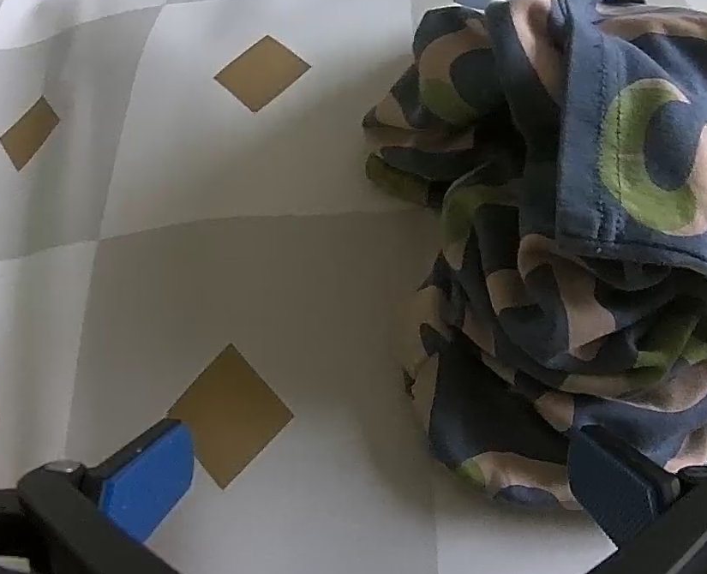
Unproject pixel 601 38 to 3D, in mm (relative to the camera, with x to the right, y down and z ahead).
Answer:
(83, -84, 193)

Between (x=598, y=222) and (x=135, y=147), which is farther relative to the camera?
(x=135, y=147)

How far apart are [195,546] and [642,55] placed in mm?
251

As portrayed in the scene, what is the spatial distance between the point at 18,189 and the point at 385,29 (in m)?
0.244

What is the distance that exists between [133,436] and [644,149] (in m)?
0.233

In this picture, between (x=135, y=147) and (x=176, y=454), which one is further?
(x=135, y=147)

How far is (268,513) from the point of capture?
24.3 cm

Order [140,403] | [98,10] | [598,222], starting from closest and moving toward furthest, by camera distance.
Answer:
[598,222] < [140,403] < [98,10]

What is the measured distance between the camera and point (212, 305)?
11.26 inches

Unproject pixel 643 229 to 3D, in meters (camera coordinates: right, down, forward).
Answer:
(0.082, -0.016, 0.168)

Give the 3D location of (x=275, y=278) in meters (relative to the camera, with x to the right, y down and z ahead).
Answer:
(-0.035, -0.004, 0.286)

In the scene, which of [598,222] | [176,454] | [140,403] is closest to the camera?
[176,454]

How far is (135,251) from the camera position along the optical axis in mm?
310

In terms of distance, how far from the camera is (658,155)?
6.95 inches

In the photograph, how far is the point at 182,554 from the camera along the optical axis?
0.788ft

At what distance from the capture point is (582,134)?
0.605 feet

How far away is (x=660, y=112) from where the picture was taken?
0.179 meters

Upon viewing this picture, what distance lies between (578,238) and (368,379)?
0.117m

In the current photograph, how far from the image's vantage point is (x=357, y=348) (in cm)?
26.6

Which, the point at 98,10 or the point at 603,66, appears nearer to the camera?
the point at 603,66

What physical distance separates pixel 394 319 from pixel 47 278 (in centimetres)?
19.1

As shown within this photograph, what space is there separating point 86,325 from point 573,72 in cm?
24.8

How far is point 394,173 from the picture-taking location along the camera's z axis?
0.287m
